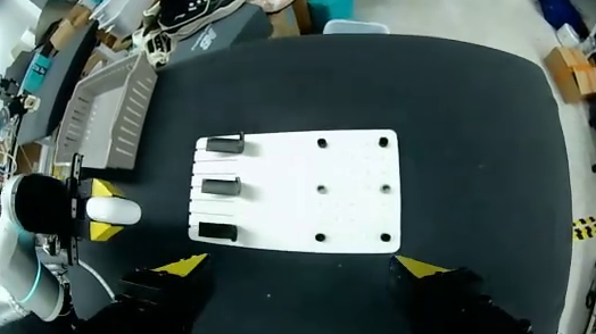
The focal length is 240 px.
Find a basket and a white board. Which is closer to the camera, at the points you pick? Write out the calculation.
Basket: at (106, 111), depth: about 46.3 cm
White board: at (280, 211), depth: about 30.9 cm
Comparison: 30.9 < 46.3
Closer to the camera: white board
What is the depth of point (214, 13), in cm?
56.2
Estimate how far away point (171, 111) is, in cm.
39.9
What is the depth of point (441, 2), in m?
1.181
